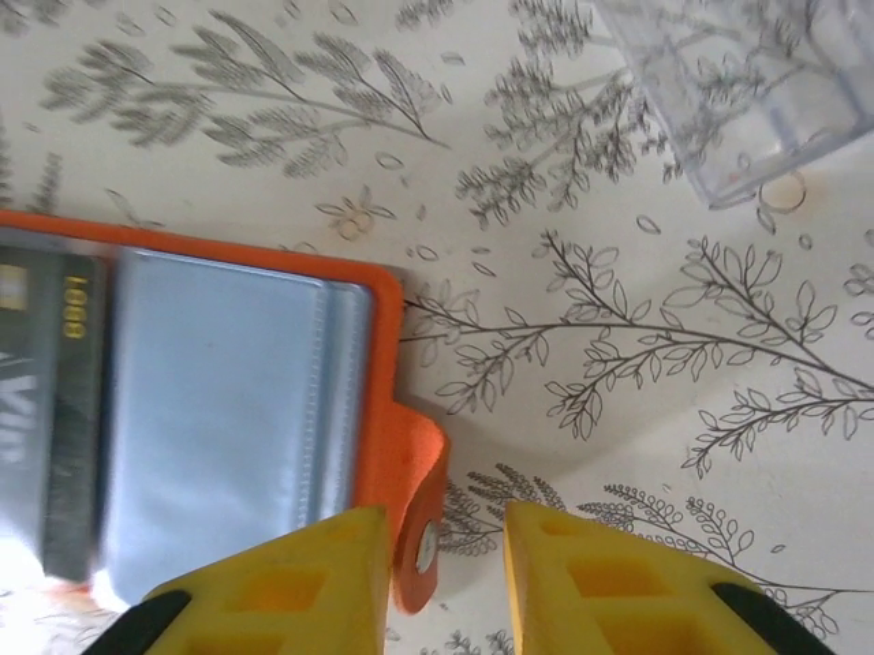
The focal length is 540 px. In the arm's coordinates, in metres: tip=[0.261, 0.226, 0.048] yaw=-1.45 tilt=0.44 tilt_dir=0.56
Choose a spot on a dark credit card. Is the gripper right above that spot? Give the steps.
Dark credit card: at (62, 411)
Where the gripper would land: (475, 467)
Offset right in the picture ≈ -0.104 m
Offset up in the picture ≈ 0.014 m
Picture right, in the arm's axes = (cos(yaw), sin(yaw)) = (cos(-1.45), sin(-1.45)) = (0.121, -0.993)
Picture up, in the arm's axes = (-sin(yaw), cos(yaw)) = (0.993, 0.121)
Move = offset right × picture right + offset up × picture up = -0.104 × (0.121, -0.993) + 0.014 × (0.993, 0.121) = (0.001, 0.105) m
Goal = tip + move = (0.261, 0.226) + (0.001, 0.105) = (0.262, 0.331) m
Distance to move = √(0.001² + 0.105²) = 0.105 m
Lined up (within 0.02 m)? 0.105 ≥ 0.02, so no
